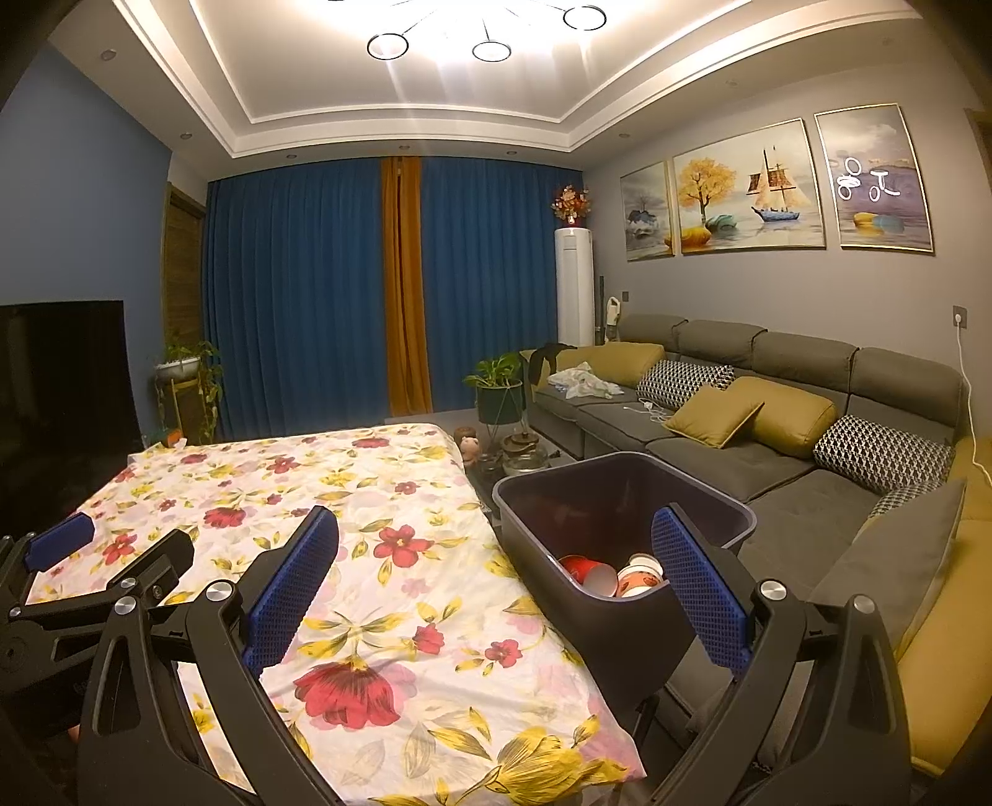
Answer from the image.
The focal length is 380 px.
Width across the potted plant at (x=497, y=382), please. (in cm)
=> ~19.1 centimetres
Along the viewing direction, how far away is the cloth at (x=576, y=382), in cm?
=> ~249.9 centimetres
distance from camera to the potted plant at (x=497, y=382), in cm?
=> ~156.3 centimetres
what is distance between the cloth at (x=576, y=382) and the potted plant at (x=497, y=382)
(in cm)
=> ~108.1 centimetres
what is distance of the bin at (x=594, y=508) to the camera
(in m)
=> ~0.498 metres
